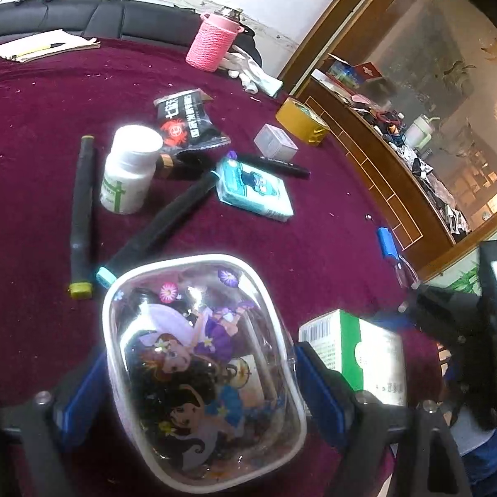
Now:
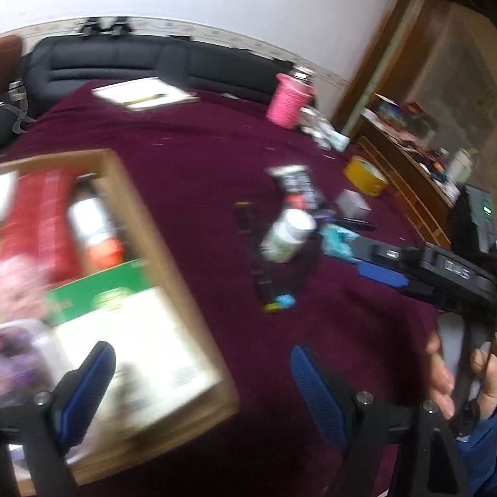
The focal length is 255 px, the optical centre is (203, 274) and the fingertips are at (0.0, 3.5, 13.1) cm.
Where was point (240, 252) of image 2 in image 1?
[64, 203]
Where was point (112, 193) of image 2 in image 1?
out of view
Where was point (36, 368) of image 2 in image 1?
out of view
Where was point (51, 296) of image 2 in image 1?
out of view
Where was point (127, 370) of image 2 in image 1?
out of view
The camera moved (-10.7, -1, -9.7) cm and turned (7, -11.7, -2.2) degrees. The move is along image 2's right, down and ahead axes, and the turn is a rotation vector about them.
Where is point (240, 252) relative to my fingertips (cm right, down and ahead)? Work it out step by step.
Same point in image 1: (64, 203)
Lens distortion: too large to triangulate
Depth: about 27.4 cm
Right of the camera = (x - centre x) * depth / focal length = (240 - 203) * 27.4 / 255 = 4.0 cm
Down from the camera = (y - centre y) * depth / focal length = (252 - 274) * 27.4 / 255 = -2.4 cm
From the fingertips = (right, down, depth) - fingertips = (4.0, -2.4, 27.4) - (0.0, 3.5, 13.1) = (4.0, -5.9, 14.3) cm
Between the fingers? no
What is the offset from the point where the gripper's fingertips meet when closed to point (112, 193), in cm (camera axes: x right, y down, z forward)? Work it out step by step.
Same point in image 1: out of view, so can't triangulate
Depth: about 26.7 cm
Right of the camera: about -10.4 cm
Down from the camera: about -9.2 cm
From the fingertips = (right, down, depth) - fingertips = (-10.4, -9.2, 26.7) - (0.0, 3.5, 13.1) = (-10.4, -12.7, 13.6) cm
Between the fingers? no
